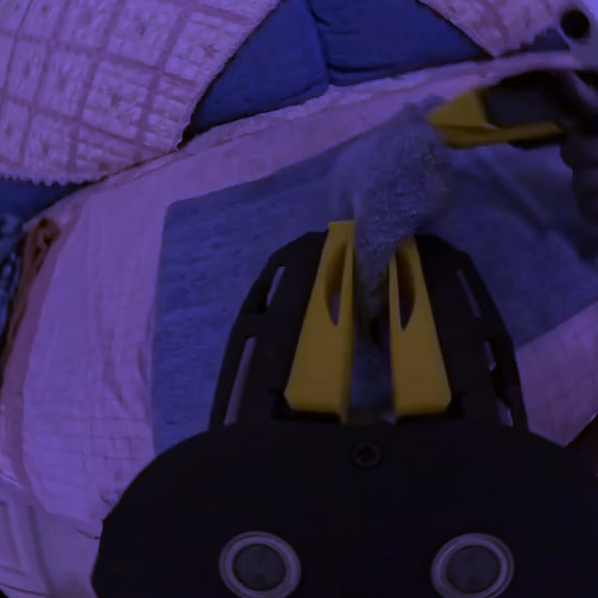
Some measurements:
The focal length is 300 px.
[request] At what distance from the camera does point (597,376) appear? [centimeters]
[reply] 21.3 centimetres
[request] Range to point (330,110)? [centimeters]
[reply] 63.1 centimetres
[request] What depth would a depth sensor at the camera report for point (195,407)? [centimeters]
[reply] 34.1 centimetres
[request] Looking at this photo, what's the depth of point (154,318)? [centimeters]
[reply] 42.3 centimetres
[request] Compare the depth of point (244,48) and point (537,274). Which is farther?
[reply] Point (244,48)
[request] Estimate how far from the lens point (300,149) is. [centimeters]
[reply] 55.5 centimetres
